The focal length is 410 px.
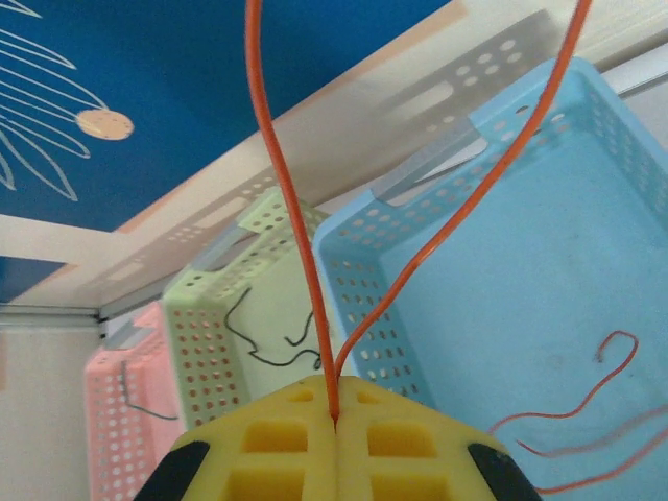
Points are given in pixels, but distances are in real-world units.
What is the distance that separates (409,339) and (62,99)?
0.302 metres

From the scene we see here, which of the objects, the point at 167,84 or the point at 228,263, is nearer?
the point at 167,84

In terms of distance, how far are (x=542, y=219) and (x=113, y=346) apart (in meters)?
0.507

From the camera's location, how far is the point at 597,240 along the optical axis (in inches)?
10.57

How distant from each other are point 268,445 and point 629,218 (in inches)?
11.02

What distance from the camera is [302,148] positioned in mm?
349

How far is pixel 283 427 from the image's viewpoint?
7.1cm

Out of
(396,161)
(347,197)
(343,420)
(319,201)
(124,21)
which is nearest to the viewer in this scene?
(343,420)

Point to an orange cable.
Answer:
(317, 303)

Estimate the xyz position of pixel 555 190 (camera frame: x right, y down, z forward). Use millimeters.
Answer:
(158, -42, 288)

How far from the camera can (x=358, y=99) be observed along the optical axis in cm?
29.7

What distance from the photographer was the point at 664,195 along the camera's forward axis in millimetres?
210

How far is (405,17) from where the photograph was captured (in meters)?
0.232

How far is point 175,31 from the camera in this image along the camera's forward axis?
219 millimetres

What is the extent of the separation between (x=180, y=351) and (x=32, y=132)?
24.5cm

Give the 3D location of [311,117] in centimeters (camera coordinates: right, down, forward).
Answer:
(-1.5, -10.0, 30.9)

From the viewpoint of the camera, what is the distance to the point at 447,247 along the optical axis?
33.3 centimetres

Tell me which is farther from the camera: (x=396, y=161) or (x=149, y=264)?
(x=149, y=264)
